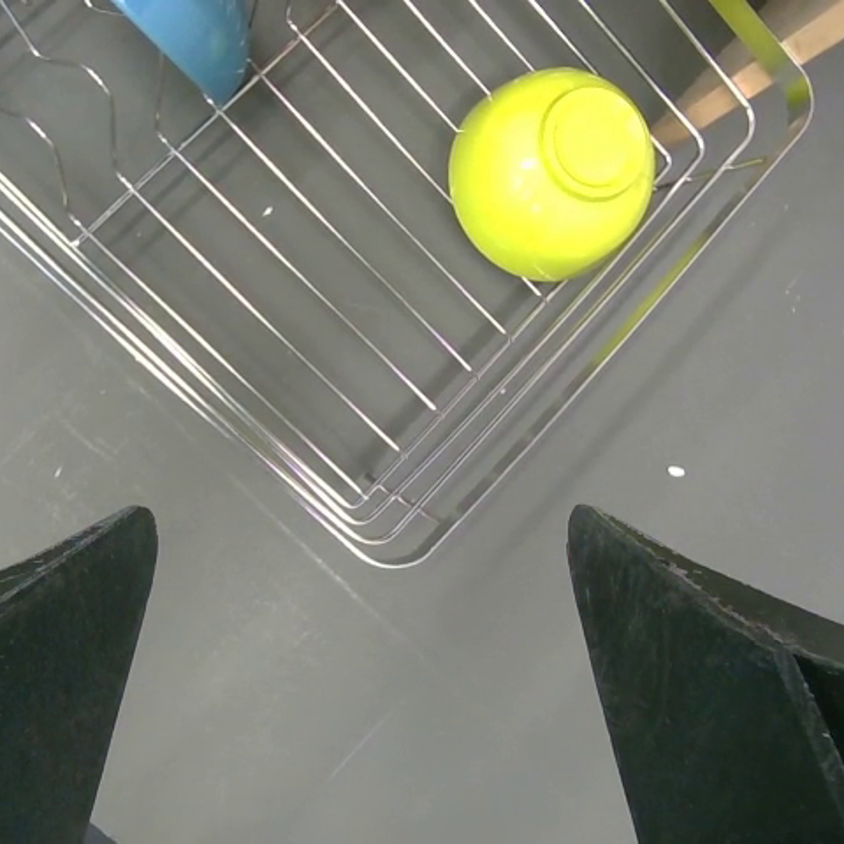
- From the tips of the fingers, how far is it to the lime-green bowl located at (551, 166), in cm? No need to be exact.
- About 24 centimetres.
- The dish rack located at (262, 241): left or right of the hand?
- That's left.
- What's the horizontal offset of the blue bowl located at (199, 34) from the tool tip in this view, in cm? No need to be exact.
- Around 7 centimetres to the left.
- How much distance separates the camera from the dish rack located at (262, 241), in cm? No need to be exact.
- The camera is 38 centimetres from the dish rack located at (262, 241).
- How far to go forward till I'm level with the blue bowl located at (199, 34), in cm? No need to be exact.
- I'd say 23 centimetres.
